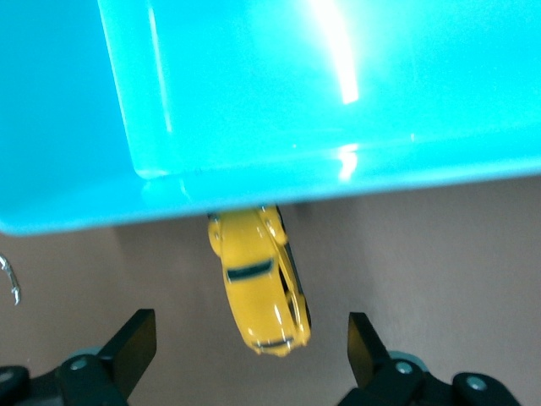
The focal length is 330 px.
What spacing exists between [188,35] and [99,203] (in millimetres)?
118

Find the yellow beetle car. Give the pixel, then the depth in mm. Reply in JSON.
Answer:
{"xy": [259, 290], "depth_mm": 197}

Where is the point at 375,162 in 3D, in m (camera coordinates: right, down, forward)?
(0.055, -0.023, 0.175)

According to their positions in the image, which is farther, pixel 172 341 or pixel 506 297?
pixel 172 341

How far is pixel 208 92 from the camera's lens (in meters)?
0.209

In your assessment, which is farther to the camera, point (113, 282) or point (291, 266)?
point (113, 282)

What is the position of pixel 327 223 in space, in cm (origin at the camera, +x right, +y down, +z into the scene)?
(3.6, 1.1, 21.9)

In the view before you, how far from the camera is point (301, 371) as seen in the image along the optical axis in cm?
24.3

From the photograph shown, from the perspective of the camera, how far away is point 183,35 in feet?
0.668

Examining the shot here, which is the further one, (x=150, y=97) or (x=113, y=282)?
(x=113, y=282)

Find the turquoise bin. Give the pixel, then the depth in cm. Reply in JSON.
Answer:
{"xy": [254, 93], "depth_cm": 20.7}

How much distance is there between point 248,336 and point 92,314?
13.3cm

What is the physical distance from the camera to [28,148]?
0.145 metres

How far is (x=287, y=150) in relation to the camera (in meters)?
0.210

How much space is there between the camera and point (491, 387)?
3.69 inches

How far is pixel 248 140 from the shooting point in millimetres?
212

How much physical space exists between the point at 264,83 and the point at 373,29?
72 mm

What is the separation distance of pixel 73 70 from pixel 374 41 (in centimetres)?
17.3

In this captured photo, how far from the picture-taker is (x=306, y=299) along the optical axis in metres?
0.232
